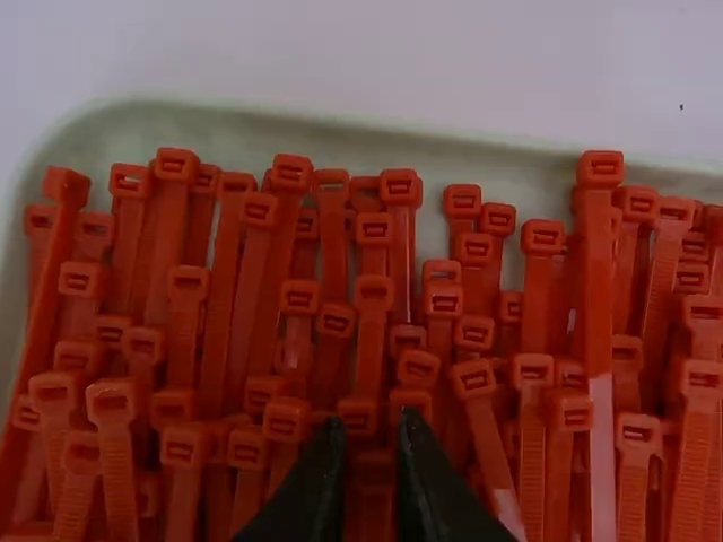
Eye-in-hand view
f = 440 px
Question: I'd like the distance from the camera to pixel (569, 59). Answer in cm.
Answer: 12.7 centimetres

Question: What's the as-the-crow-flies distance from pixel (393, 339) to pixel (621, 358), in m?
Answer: 0.056 metres

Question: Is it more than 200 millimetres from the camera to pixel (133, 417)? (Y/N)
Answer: N

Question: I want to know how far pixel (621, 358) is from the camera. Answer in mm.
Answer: 106 millimetres

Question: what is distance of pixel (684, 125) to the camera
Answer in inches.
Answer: 4.9 inches

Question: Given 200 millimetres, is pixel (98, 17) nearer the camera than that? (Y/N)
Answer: Y

